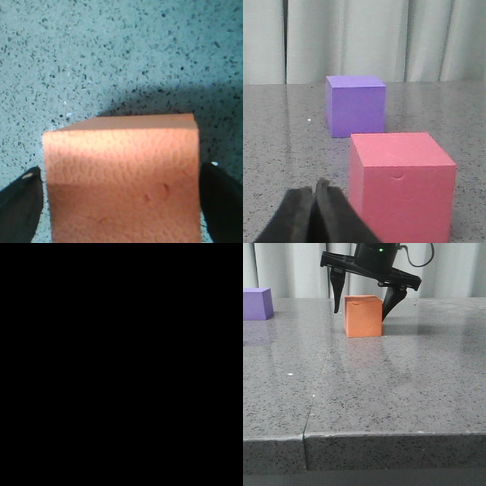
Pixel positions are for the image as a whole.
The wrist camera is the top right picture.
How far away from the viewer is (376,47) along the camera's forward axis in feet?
2.336

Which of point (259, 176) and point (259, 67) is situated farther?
point (259, 67)

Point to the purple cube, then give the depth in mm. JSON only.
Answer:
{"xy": [356, 106], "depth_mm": 467}

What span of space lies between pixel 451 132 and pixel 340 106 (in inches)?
5.46

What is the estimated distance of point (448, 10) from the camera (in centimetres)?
72.1

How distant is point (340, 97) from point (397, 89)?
255mm

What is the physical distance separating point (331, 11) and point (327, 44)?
0.189 feet

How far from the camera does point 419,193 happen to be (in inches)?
10.67

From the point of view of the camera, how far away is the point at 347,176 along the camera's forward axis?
0.383 metres

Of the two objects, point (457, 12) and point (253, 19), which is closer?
point (253, 19)

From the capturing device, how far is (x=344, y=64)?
723 millimetres

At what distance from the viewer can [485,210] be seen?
336 millimetres

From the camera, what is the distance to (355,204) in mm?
295

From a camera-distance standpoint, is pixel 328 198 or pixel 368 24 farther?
pixel 368 24

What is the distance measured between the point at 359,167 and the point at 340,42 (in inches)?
18.54

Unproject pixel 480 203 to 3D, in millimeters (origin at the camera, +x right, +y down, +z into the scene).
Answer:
(92, 65, 347)

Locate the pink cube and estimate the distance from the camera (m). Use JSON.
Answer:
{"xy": [402, 188], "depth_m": 0.268}

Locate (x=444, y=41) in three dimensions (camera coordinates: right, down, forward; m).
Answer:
(0.137, -0.139, 0.743)

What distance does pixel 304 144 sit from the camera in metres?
0.453
